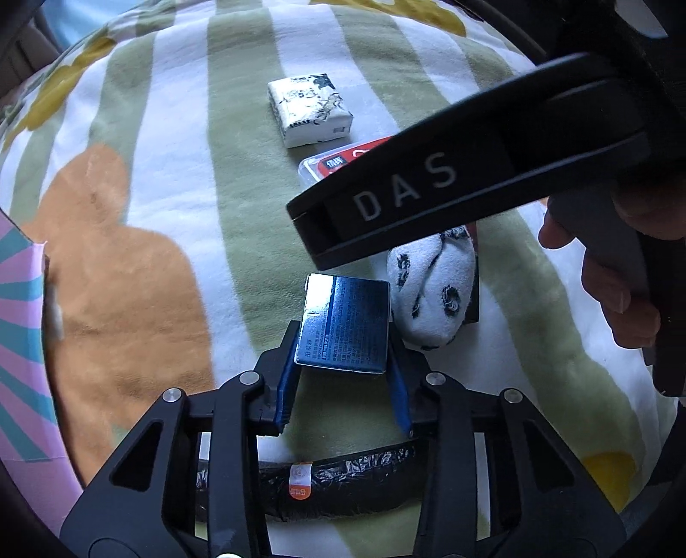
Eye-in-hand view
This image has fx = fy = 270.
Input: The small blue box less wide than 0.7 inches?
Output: No
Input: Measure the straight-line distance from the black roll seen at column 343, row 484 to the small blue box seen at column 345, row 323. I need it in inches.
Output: 2.8 inches
